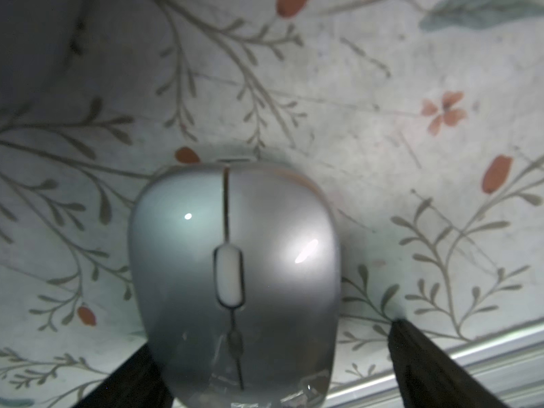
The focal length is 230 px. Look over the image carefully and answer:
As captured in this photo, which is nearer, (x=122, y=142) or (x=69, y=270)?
(x=122, y=142)

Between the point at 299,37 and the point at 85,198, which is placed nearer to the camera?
the point at 299,37

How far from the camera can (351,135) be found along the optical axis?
6.1 centimetres

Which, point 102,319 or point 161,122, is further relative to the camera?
point 102,319

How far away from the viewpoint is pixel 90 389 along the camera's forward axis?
0.118 m

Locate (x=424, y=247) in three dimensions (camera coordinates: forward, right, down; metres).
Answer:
(0.074, 0.051, 0.014)

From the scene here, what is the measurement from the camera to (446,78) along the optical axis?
0.053 meters

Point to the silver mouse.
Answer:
(234, 268)

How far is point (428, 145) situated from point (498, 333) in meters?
0.088

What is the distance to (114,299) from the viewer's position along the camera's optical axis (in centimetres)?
9.1

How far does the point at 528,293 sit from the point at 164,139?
13.5 centimetres

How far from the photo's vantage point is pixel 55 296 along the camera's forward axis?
9.2 centimetres

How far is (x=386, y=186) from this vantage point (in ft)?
0.217

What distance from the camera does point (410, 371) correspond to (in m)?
0.078

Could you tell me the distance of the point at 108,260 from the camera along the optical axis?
8.3 centimetres

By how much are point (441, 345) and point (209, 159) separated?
11.8 cm

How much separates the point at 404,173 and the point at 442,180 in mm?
12

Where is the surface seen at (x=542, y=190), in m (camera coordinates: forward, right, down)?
(0.063, 0.081, -0.004)
